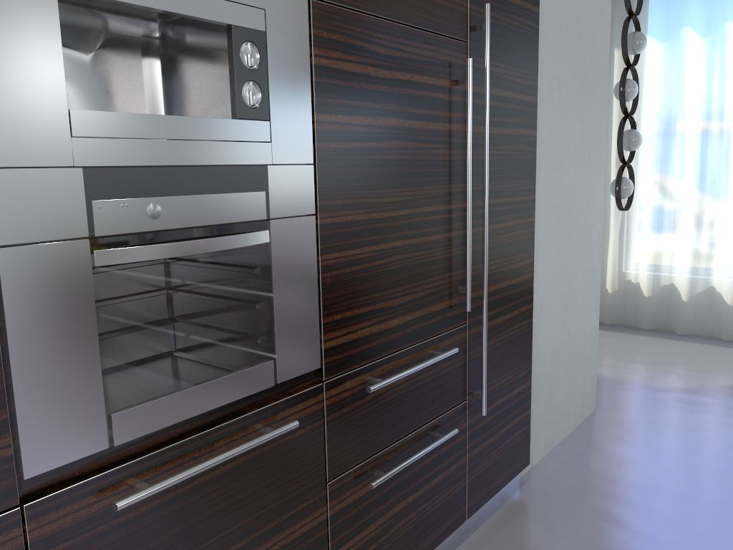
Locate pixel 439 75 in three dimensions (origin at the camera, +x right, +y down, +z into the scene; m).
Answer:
(0.24, -0.65, 2.08)

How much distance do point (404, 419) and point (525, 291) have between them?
0.96 metres

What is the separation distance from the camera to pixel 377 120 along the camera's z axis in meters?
1.84

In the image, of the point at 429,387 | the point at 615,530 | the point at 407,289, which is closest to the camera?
the point at 407,289

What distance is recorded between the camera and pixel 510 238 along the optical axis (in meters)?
2.59

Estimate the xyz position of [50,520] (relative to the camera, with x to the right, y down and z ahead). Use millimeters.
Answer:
(-583, 452, 1171)

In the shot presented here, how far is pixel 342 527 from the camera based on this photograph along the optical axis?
1870 millimetres

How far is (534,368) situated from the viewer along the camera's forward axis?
3.06 metres

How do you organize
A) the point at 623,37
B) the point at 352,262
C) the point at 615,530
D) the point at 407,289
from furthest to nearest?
the point at 623,37 → the point at 615,530 → the point at 407,289 → the point at 352,262

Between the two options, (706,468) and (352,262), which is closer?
(352,262)

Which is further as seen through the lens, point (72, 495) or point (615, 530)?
point (615, 530)

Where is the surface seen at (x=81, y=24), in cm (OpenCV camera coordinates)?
(-63, -55, 141)

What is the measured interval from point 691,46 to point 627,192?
64.1 inches

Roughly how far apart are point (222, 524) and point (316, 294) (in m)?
0.61

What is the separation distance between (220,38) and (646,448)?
9.77ft

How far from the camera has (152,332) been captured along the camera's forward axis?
131 cm

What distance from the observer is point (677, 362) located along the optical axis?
15.6ft

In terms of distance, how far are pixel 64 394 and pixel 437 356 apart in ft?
4.08

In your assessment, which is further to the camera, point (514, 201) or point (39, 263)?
point (514, 201)

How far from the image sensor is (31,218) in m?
1.10

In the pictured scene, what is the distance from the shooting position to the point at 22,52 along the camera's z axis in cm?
107

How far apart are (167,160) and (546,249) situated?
2172 millimetres

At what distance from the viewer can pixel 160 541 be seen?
137 cm
